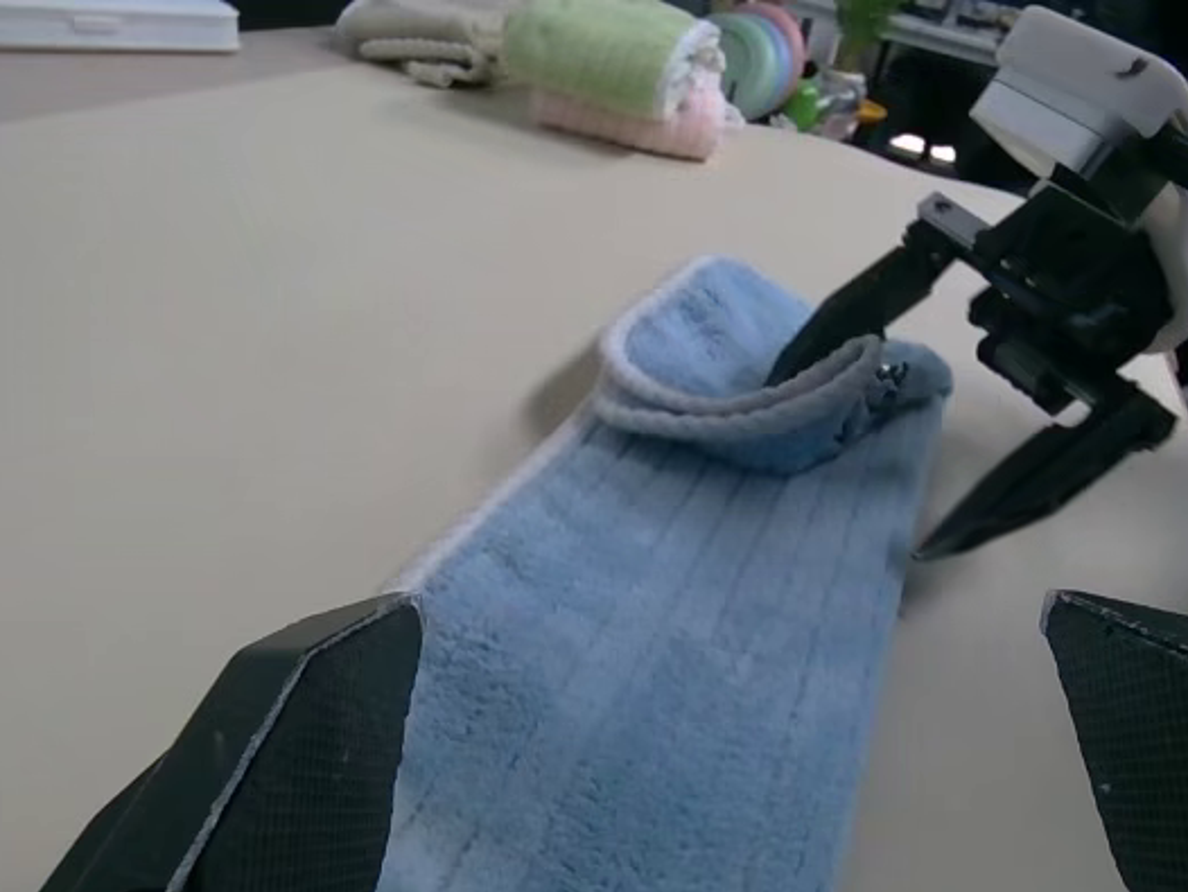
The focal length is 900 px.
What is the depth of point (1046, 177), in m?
0.24
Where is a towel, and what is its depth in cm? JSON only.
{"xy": [624, 57], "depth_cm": 56.2}
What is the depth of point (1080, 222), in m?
0.24
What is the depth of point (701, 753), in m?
0.19
